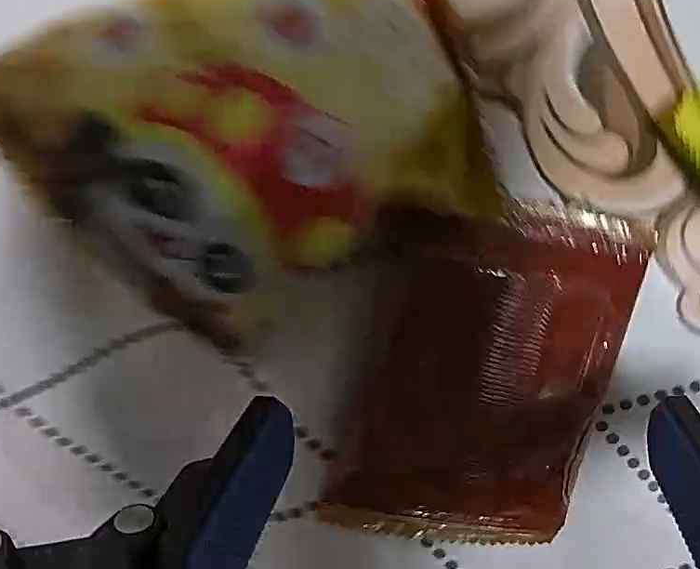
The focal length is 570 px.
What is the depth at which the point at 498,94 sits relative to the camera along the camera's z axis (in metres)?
0.10

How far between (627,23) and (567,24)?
0.01 m

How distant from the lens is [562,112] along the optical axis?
100mm

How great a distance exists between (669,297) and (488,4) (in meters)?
0.07

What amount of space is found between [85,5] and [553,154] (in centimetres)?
10.2

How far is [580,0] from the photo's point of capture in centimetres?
9.1

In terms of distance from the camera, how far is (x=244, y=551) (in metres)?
0.09

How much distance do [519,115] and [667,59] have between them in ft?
0.10

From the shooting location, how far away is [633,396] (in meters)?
0.11

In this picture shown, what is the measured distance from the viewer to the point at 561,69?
0.10 metres

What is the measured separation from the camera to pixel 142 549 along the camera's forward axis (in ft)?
0.24

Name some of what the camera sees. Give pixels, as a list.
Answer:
- yellow panda packet (242,102)
- dark red packet (511,362)

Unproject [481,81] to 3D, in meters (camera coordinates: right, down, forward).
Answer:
(0.024, -0.038, 0.099)

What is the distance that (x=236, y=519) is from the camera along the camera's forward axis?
0.290ft

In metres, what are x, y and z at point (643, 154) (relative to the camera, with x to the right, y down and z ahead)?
(0.057, -0.025, 0.099)
